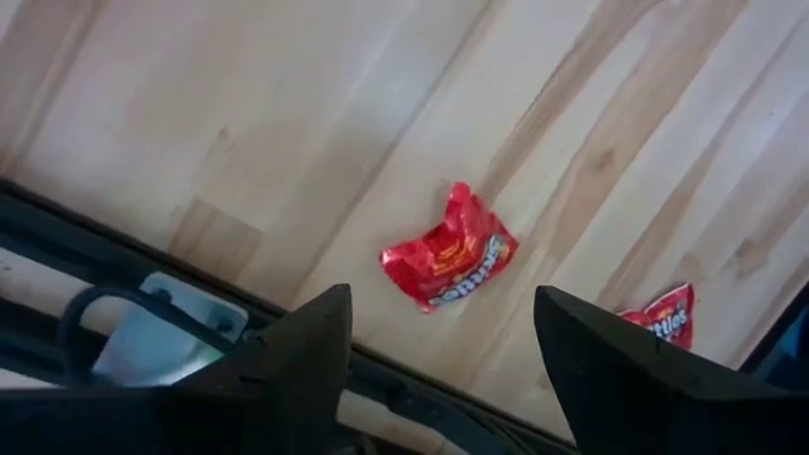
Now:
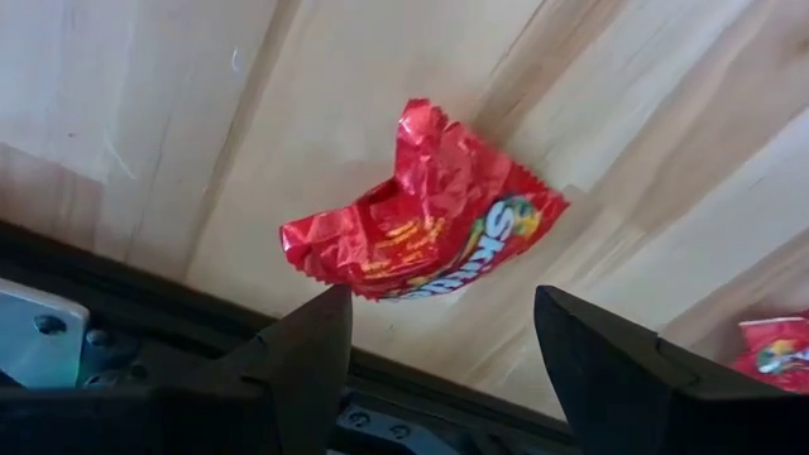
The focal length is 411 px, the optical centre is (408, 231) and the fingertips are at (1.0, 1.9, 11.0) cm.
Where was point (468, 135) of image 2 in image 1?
[478, 201]
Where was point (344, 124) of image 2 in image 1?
[415, 197]
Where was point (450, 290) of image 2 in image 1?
[467, 292]
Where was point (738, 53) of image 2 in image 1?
[578, 169]
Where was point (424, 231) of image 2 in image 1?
[461, 248]
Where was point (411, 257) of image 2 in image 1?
[456, 261]
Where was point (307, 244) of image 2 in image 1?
[401, 256]
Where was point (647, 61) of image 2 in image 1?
[546, 171]
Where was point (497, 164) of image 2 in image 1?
[490, 218]
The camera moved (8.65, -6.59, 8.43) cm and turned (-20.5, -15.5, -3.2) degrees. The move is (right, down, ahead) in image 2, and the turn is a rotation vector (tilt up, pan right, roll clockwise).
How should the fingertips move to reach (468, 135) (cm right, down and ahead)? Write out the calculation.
Match in image 1: (478, 201)
Lens distortion: small
With the camera's turn undone = (478, 201) rotated by (20.5, 15.5, 3.2) degrees = (623, 39)
Disparity in x = 623 − 468 = 155 px
Pixels from centre = 623 − 408 = 215 px
Depth = (focal length × move right − pixels from centre × move ahead) ÷ disparity = (411 × 8.65 − 215 × 8.43) ÷ 155 = (3555.15 − 1812.45) ÷ 155 = 1742.7 ÷ 155 = 11.2 cm
Right of the camera = (x − centre x) × depth ÷ focal length = (468 − 408) × 11.2 ÷ 411 = 1.6 cm
Down from the camera = (y − centre y) × depth ÷ focal length = (135 − 231) × 11.2 ÷ 411 = -2.6 cm
From the fingertips = (right, down, depth) − fingertips = (1.6, -2.6, 11.2) − (1.0, 1.9, 11.0) = (0.6, -4.5, 0.2) cm
Between the fingers? no
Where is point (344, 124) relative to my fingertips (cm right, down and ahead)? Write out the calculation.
Match in image 1: (415, 197)
Lens distortion: small
With the camera's turn undone = (415, 197) rotated by (20.5, 15.5, 3.2) degrees = (545, 35)
Disparity in x = 545 − 344 = 201 px
Pixels from centre = 545 − 408 = 137 px
Depth = (focal length × move right − pixels from centre × move ahead) ÷ disparity = (411 × 8.65 − 137 × 8.43) ÷ 201 = (3555.15 − 1154.91) ÷ 201 = 2400.24 ÷ 201 = 11.9 cm
Right of the camera = (x − centre x) × depth ÷ focal length = (344 − 408) × 11.9 ÷ 411 = -1.9 cm
Down from the camera = (y − centre y) × depth ÷ focal length = (124 − 231) × 11.9 ÷ 411 = -3.1 cm
From the fingertips = (right, down, depth) − fingertips = (-1.9, -3.1, 11.9) − (1.0, 1.9, 11.0) = (-2.9, -5.0, 0.9) cm
Between the fingers? no
